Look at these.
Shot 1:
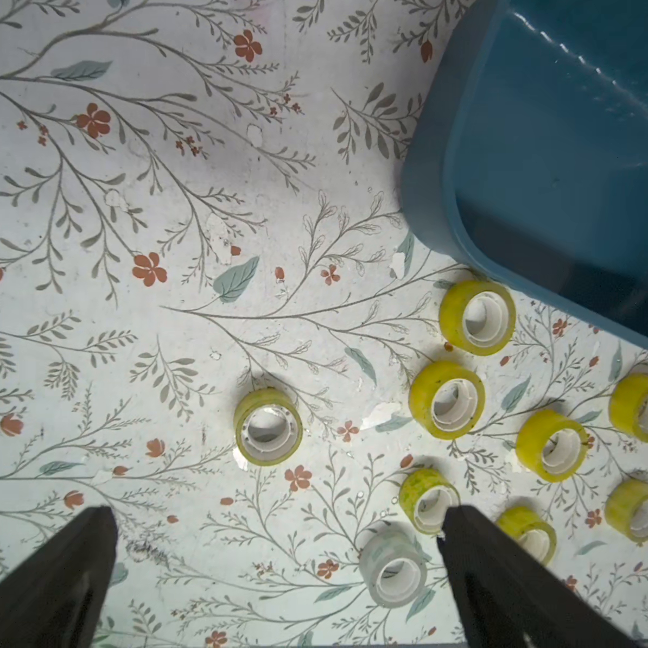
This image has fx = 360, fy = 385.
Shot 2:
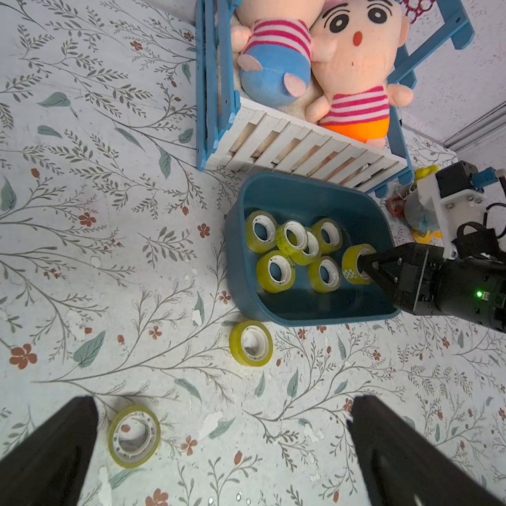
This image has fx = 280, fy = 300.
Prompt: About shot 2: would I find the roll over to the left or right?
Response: Left.

